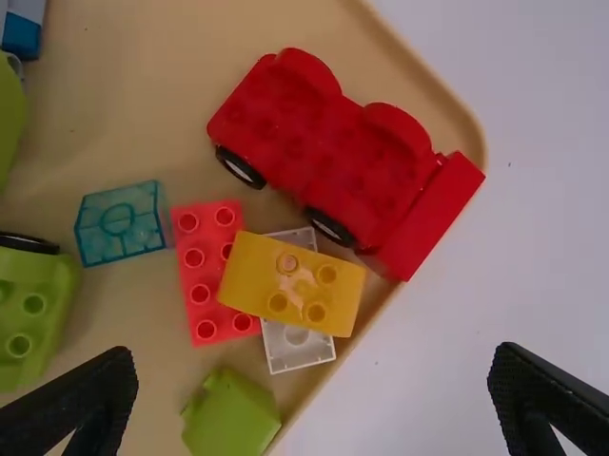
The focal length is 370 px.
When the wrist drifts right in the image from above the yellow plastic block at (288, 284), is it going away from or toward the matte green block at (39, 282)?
away from
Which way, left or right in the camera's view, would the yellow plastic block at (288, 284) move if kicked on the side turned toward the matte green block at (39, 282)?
right
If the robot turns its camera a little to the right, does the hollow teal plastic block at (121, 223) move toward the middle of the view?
no
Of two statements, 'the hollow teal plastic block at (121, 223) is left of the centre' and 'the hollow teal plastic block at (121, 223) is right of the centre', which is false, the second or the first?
the second
